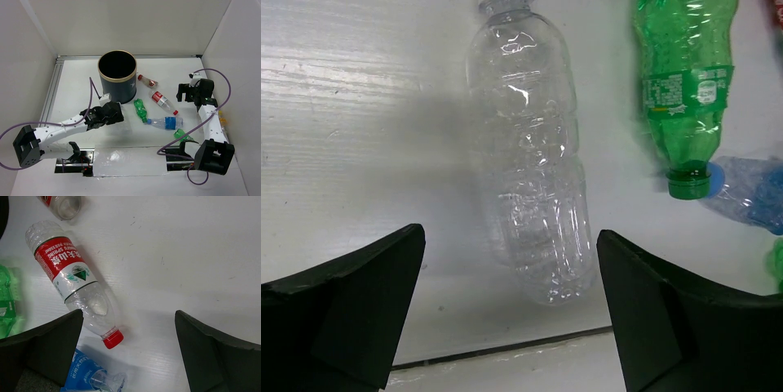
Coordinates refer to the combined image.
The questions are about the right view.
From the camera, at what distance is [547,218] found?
0.848ft

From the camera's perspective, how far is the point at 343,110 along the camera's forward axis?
19.2cm

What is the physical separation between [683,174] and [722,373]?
0.213 metres

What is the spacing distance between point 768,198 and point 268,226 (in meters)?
0.436

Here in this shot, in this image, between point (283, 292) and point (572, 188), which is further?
point (572, 188)

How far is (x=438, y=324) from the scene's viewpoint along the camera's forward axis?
0.817 ft

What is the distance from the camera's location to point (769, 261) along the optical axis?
374 mm

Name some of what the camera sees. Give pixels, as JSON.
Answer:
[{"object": "clear unlabelled bottle", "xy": [534, 179]}]

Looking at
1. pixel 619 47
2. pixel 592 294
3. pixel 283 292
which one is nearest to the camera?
pixel 283 292

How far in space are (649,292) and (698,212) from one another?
0.264 meters

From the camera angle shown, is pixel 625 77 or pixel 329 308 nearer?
pixel 329 308

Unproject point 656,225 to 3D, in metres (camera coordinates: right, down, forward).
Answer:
(0.127, 0.025, 0.300)

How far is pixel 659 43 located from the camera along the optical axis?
21.6 centimetres

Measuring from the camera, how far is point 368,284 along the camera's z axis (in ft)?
0.323

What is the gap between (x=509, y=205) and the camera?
244 mm

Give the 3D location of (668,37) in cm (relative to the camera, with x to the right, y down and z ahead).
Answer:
(9.7, -10.8, 21.1)

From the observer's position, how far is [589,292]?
0.292 m

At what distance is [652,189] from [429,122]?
199 millimetres
